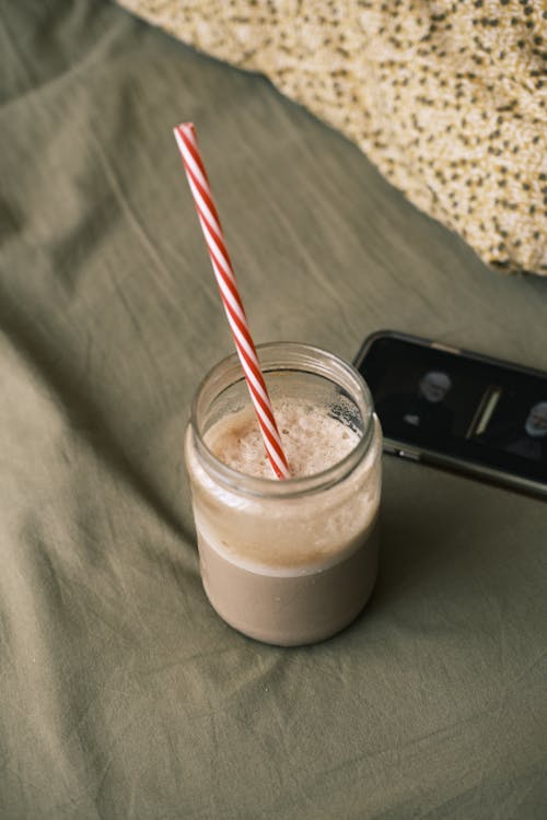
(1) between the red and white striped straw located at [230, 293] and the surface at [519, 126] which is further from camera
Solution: The surface at [519, 126]
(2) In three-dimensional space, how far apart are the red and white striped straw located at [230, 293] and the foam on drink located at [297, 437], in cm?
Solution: 8.2cm
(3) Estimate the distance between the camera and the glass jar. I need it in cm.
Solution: 52.8cm
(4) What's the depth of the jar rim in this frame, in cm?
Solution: 58.6cm
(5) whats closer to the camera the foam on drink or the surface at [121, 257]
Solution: The foam on drink
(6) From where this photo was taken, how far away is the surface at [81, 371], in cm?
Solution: 69.4cm
